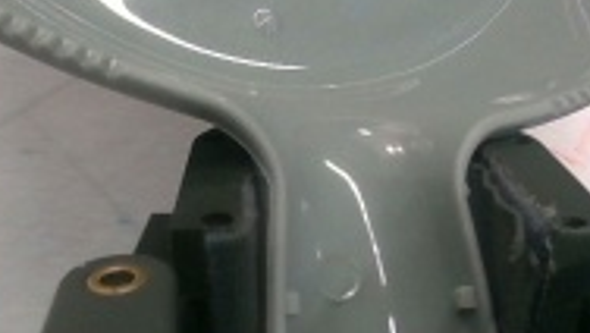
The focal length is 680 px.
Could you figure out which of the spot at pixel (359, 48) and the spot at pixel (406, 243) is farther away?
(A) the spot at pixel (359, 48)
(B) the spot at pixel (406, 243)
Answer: (A) the spot at pixel (359, 48)
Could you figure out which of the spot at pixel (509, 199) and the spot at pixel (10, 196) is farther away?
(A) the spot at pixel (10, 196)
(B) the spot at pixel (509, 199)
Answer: (A) the spot at pixel (10, 196)
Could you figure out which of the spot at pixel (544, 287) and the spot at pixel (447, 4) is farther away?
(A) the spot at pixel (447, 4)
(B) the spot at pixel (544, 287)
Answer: (A) the spot at pixel (447, 4)
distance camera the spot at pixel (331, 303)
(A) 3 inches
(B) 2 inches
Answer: (A) 3 inches
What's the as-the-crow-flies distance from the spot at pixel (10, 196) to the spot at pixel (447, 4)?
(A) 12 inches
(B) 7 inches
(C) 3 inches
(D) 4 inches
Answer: (D) 4 inches
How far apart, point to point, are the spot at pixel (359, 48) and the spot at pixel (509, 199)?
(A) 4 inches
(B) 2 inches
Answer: (B) 2 inches
